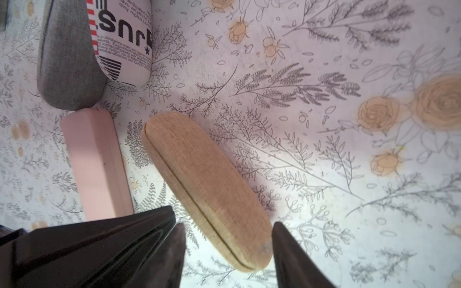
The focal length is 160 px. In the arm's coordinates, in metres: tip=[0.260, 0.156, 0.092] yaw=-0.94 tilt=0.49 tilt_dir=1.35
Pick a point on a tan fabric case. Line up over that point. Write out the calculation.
Tan fabric case: pixel (220, 201)
Spot straight below the gripper: (249, 195)
Error right in the image ≈ -0.018 m
Error up in the image ≈ 0.004 m
Image right, in the arm's axes = (cos(yaw), sin(yaw)) = (cos(-0.94), sin(-0.94)) = (0.590, -0.808)
Image up, in the arm's axes = (-sin(yaw), cos(yaw)) = (0.808, 0.590)
Move = error right × image right + error up × image up = -0.018 × (0.590, -0.808) + 0.004 × (0.808, 0.590) = (-0.007, 0.017) m
Target = tip + move = (0.260, 0.156) + (-0.007, 0.017) = (0.253, 0.173) m
Distance to move = √((-0.007)² + 0.017²) = 0.018 m
Lined up before moving (within 0.02 m)? 0.018 < 0.02, so yes
